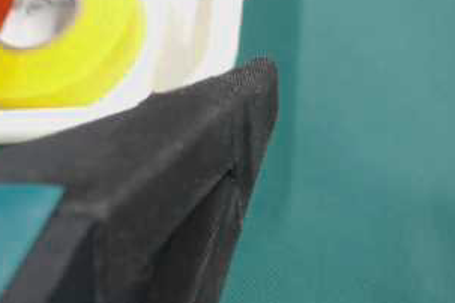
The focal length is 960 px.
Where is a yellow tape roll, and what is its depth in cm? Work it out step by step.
Location: (68, 42)
Endpoints: (14, 9), (134, 60)
Apparent size = sqrt((134 - 14)^2 + (60 - 9)^2) = 130 px
Real size: about 5.1 cm
Distance = focal length * real size / apparent size = 960 * 5.1 / 130 = 37.7 cm
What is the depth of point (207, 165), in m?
0.13
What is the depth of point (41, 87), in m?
0.34
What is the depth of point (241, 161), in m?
0.15
